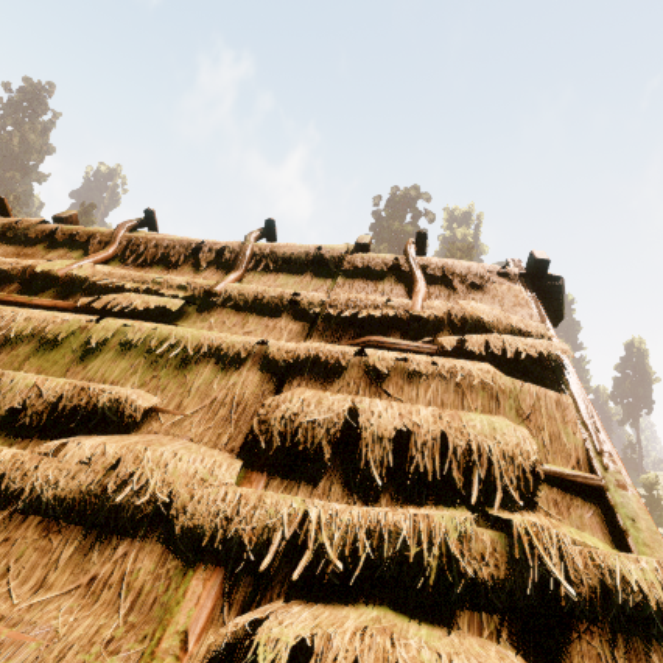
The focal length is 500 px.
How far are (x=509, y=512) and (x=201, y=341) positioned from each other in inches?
96.7

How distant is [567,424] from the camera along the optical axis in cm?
340

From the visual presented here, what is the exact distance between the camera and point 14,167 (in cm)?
7414

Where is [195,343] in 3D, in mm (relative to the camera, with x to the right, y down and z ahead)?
(-1055, 83, 3862)

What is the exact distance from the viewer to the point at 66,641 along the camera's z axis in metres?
1.99

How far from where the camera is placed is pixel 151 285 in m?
4.96

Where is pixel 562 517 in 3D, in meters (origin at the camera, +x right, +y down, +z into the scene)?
(1.25, 1.00, 2.76)

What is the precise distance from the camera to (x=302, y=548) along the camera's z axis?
94.1 inches

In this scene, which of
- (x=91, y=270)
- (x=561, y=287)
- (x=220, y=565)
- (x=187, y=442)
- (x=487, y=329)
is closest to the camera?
(x=220, y=565)

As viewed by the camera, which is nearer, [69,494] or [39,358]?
[69,494]

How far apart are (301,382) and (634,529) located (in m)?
2.13

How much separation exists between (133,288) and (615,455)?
432cm

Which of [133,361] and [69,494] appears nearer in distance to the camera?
[69,494]

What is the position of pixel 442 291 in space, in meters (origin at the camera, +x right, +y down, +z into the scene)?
(1.20, -0.44, 5.34)

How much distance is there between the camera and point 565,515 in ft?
9.09

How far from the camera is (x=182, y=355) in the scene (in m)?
3.81

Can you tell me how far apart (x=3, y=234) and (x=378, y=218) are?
65.2 m

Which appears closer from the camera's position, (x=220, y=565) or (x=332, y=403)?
(x=220, y=565)

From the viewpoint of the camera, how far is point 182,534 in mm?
2409

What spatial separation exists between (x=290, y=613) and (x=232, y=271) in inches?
148

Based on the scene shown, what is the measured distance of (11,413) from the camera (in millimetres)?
3275

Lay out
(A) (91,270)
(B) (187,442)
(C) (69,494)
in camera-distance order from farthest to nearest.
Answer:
(A) (91,270), (B) (187,442), (C) (69,494)

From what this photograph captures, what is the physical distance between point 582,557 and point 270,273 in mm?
4167
